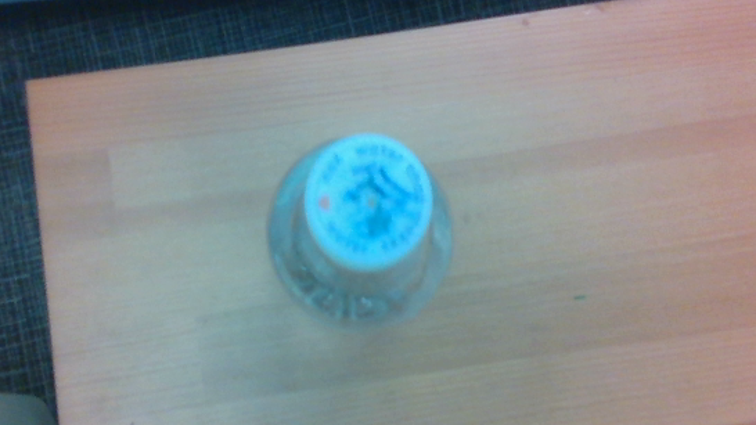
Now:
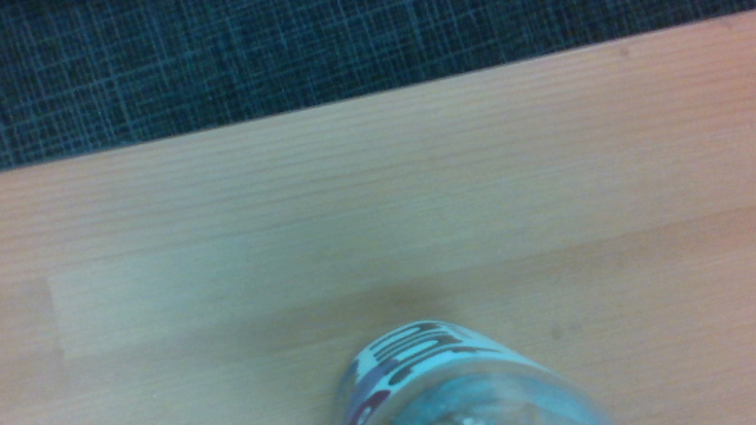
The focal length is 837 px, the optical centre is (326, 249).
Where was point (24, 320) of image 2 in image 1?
[88, 179]
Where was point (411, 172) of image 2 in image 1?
[371, 97]
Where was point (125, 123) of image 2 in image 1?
hidden
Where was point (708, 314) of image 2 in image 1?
[579, 214]
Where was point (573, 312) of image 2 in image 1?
[481, 205]
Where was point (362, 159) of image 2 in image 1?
[337, 86]
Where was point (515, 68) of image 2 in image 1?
[450, 30]
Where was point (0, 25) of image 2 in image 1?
[71, 38]
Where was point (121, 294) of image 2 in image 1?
[158, 166]
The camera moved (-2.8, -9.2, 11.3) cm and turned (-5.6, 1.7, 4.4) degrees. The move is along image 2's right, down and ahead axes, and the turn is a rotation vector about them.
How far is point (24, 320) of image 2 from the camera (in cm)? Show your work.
In image 1: (88, 179)
Lens distortion: small
Corrected for the turn = (88, 179) rotated by (5.6, -1.7, -4.4) degrees = (50, 115)
Disparity in y = 115 - 320 = -205 px
Pixels from centre = 115 - 249 = -134 px
Depth = (focal length · move down - pixels from centre · move ahead) / disparity = (837 · (-9.2) - (-134) · 11.3) / (-205) = (-7700.4 - (-1514.2)) / (-205) = -6186.2 / (-205) = 30.2 cm
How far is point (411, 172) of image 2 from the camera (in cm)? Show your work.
In image 1: (371, 97)
Lens distortion: small
Corrected for the turn = (371, 97) rotated by (5.6, -1.7, -4.4) degrees = (332, 9)
Disparity in y = 9 - 172 = -163 px
Pixels from centre = 9 - 249 = -240 px
Depth = (focal length · move down - pixels from centre · move ahead) / disparity = (837 · (-9.2) - (-240) · 11.3) / (-163) = (-7700.4 - (-2712)) / (-163) = -4988.4 / (-163) = 30.6 cm
